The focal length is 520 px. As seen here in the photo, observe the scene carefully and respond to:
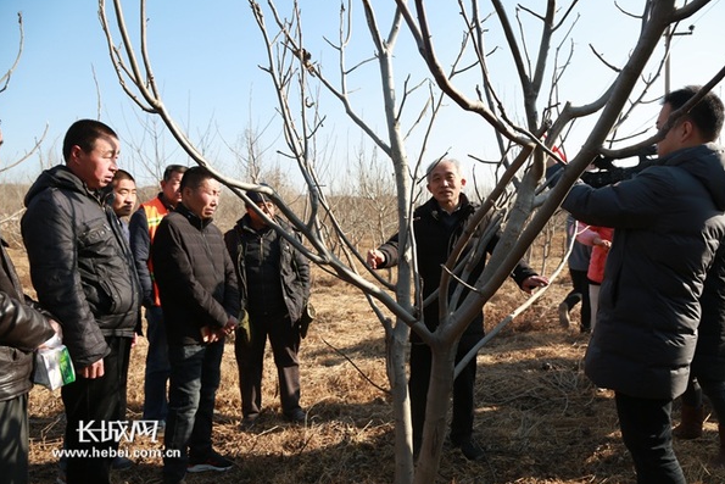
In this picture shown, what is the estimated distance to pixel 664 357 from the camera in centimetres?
183

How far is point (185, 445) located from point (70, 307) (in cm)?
99

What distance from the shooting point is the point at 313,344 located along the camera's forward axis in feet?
20.7

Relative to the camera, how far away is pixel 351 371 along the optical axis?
4.83 meters

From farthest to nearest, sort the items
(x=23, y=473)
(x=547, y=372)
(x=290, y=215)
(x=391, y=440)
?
(x=547, y=372) > (x=391, y=440) > (x=23, y=473) > (x=290, y=215)

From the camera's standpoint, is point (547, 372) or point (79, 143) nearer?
point (79, 143)

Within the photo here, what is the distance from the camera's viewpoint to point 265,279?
361cm

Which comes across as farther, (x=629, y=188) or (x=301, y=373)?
(x=301, y=373)

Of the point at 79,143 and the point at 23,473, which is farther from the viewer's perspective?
the point at 79,143

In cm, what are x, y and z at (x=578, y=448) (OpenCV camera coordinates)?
(129, 123, 308)

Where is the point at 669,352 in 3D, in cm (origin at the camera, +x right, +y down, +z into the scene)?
(109, 40, 183)

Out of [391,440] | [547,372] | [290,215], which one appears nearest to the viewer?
[290,215]

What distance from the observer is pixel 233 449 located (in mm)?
3216

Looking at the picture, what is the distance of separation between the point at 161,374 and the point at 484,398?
2428mm

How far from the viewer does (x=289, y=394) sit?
146 inches

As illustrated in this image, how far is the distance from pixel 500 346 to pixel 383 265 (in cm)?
381

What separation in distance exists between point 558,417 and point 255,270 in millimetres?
2366

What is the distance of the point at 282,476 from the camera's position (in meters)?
2.83

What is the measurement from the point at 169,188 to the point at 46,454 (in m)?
1.88

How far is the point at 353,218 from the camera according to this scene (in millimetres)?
14961

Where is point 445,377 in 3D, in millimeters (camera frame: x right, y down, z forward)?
(224, 366, 1394)

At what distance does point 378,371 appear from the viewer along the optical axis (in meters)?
4.93

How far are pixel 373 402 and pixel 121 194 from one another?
2.43 m
